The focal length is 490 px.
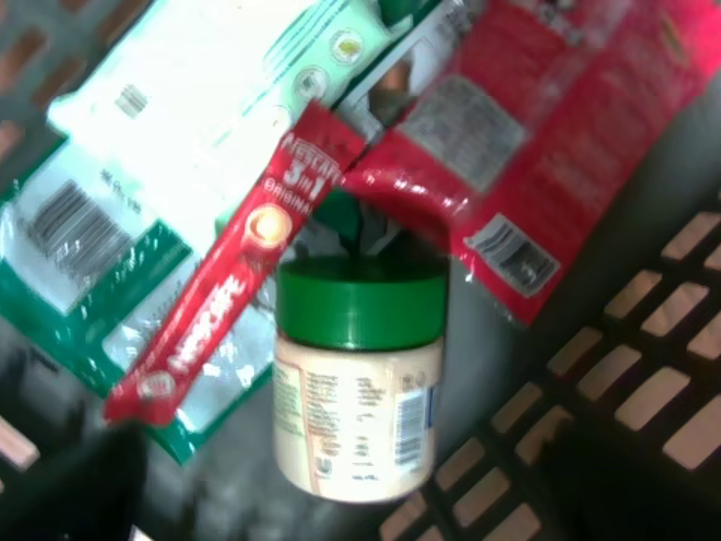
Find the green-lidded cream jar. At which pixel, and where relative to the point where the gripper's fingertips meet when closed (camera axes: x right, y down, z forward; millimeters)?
(356,377), offset (3, 3, 71)

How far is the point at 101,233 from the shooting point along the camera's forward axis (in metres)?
0.203

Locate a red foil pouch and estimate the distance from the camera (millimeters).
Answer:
[533, 151], 200 millimeters

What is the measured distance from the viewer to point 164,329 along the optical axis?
199 millimetres

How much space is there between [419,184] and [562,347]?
10.3cm

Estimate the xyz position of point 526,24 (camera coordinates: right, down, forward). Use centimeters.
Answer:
(6.4, -9.5, 19.1)

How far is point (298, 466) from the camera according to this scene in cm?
17.5

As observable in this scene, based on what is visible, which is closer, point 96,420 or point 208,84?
point 208,84

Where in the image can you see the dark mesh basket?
[699, 377]

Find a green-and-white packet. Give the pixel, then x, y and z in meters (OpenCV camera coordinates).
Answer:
(144, 197), at (-0.090, -0.030, 0.198)

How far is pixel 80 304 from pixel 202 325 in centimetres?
5.7

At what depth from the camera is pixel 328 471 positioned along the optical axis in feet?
0.561

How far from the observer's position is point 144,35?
0.180 meters

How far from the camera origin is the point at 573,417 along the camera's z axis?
19.5 centimetres

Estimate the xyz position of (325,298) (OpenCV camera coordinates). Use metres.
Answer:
(-0.012, 0.009, 0.164)

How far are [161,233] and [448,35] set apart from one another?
148mm

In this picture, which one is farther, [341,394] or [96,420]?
[96,420]

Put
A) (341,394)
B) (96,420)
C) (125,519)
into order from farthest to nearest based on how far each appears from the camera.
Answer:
(96,420) > (341,394) > (125,519)

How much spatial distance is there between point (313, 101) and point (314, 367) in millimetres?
101

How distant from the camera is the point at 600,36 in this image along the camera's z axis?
7.63 inches

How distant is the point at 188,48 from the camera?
182mm
